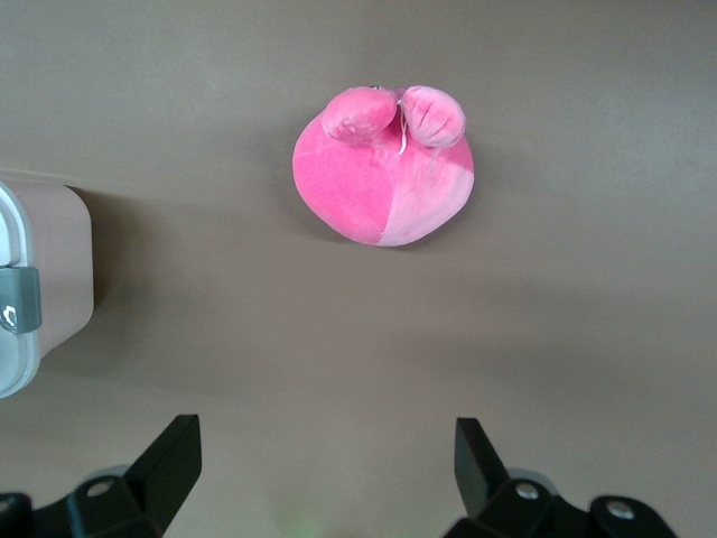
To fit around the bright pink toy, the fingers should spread 0.180 metres.
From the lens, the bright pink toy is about 0.373 metres away.
